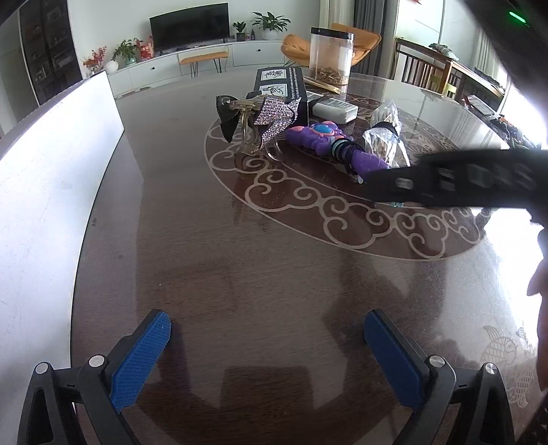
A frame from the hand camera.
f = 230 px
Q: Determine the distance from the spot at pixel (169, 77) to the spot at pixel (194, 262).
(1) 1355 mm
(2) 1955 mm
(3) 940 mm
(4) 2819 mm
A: 4
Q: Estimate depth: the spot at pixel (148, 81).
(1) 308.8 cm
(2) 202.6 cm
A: 2
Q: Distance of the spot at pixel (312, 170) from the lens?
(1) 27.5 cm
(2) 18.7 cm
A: 2
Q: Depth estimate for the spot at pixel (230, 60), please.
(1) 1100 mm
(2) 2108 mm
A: 2
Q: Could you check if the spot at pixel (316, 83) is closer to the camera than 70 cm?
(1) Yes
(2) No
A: 1
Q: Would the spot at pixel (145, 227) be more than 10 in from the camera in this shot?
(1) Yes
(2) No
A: 2
